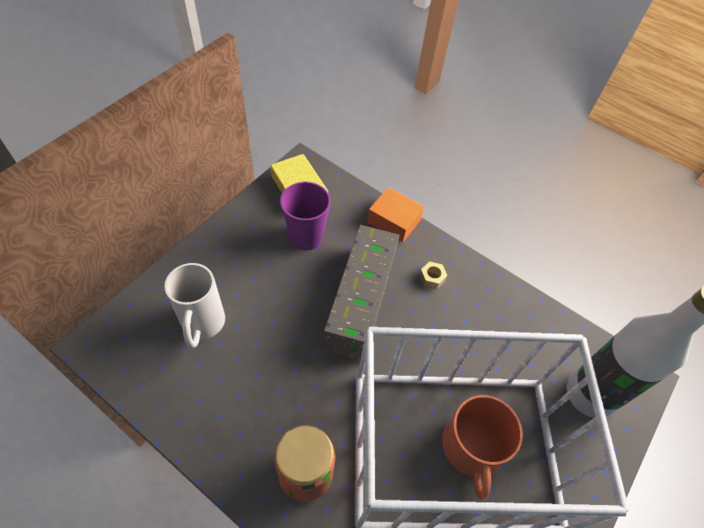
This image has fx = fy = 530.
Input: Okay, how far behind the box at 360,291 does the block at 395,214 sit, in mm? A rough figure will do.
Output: by 127mm
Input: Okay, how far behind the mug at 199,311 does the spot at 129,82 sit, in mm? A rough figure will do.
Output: by 1773mm
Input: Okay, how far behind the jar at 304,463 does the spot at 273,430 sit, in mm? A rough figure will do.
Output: by 127mm
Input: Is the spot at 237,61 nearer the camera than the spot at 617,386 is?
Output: Nope.
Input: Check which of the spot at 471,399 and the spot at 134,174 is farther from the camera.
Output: The spot at 134,174 is further away.
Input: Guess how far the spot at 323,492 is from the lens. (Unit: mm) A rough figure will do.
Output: Around 697mm.
